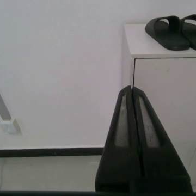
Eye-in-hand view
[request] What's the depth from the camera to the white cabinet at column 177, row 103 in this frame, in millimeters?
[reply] 395 millimeters, roughly.
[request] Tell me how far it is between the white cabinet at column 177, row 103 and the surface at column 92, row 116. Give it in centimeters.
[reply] Around 39.6 centimeters, point to point.
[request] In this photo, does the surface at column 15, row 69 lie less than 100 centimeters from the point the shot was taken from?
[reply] yes
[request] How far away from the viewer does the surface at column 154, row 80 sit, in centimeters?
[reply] I'd say 35.8 centimeters.
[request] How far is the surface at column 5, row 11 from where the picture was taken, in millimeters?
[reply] The surface at column 5, row 11 sits about 516 millimeters away.
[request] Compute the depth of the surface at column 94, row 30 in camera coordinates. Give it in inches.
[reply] The depth is 21.1 inches.
